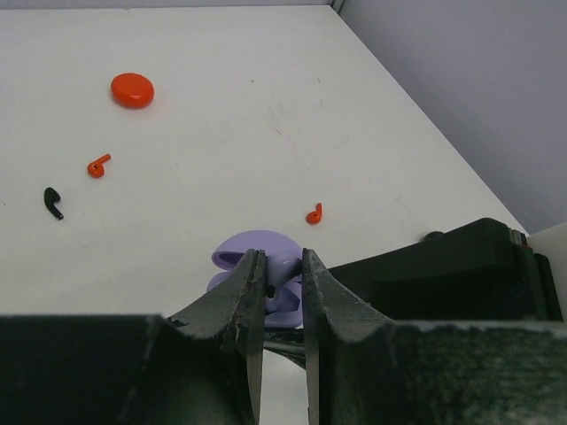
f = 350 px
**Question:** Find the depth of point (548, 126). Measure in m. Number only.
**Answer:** 0.502

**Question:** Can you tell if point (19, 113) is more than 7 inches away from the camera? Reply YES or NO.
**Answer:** YES.

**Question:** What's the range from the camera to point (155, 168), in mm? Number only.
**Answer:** 391

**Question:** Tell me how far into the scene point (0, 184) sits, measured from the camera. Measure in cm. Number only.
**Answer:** 33.1

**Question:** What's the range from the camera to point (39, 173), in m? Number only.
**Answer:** 0.348

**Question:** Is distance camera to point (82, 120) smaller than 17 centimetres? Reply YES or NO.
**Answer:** NO.

